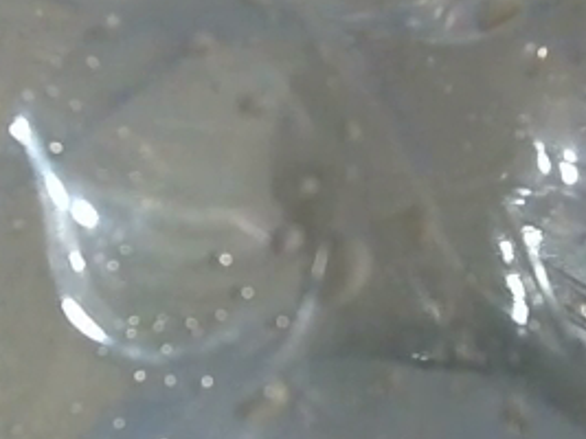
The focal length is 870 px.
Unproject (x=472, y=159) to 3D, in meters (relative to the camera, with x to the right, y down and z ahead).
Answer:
(0.017, -0.006, 0.082)

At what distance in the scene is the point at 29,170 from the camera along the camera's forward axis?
0.270 ft

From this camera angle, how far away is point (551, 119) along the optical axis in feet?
0.28

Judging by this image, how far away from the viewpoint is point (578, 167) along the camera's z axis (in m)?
0.08

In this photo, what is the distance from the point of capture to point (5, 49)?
0.290 ft

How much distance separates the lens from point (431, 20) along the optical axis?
0.09 m

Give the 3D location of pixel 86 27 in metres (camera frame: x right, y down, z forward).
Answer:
(-0.021, -0.019, 0.088)

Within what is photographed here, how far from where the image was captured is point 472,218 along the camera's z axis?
80 millimetres

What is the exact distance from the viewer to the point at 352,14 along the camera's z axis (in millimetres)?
87

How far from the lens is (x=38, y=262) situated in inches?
3.09
